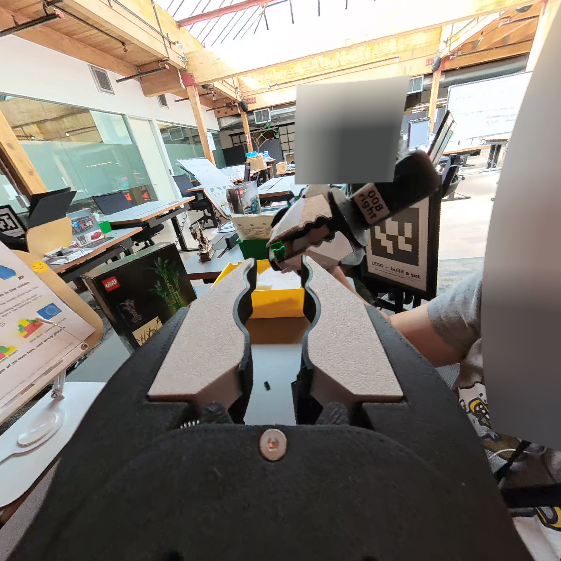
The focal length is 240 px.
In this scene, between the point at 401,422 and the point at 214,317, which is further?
the point at 214,317

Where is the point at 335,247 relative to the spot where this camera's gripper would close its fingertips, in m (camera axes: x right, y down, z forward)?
(0.049, -0.015, 0.055)

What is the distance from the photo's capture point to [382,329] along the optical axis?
8.3 cm

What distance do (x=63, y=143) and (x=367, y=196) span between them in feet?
19.211

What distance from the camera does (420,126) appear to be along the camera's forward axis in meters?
3.160

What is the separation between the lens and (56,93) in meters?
3.924

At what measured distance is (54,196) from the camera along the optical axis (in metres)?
1.467

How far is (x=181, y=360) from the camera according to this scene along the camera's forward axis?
7.3cm

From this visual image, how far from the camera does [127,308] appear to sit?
515 mm

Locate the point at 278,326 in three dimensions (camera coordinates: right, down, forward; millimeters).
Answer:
(-5, 129, 660)

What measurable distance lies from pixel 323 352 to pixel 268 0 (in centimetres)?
708.6

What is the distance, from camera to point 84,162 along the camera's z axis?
4390mm

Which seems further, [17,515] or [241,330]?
[17,515]

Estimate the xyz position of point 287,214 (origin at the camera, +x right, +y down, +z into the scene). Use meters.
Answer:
(0.006, -0.052, 0.187)

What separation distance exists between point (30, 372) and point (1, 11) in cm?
590.0

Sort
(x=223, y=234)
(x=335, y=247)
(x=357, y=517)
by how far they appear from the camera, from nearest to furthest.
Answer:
(x=357, y=517), (x=335, y=247), (x=223, y=234)

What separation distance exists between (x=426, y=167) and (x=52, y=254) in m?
2.312

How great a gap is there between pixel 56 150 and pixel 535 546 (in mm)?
5973

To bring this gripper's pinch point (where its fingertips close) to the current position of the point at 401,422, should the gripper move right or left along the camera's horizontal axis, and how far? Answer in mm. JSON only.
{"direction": "right", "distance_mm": 30}

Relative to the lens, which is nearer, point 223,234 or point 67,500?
point 67,500

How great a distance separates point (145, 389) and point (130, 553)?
3.3cm

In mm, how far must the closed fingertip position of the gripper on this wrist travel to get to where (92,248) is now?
2260

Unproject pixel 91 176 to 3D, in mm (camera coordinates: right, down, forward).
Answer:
(-3612, -1998, 4501)

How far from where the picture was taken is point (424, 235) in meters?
0.556

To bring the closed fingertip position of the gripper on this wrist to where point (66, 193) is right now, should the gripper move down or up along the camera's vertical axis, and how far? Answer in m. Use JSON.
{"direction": "up", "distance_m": 0.557}

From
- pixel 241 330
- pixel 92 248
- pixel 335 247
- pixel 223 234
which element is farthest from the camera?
pixel 92 248

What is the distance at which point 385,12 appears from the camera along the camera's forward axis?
4525 millimetres
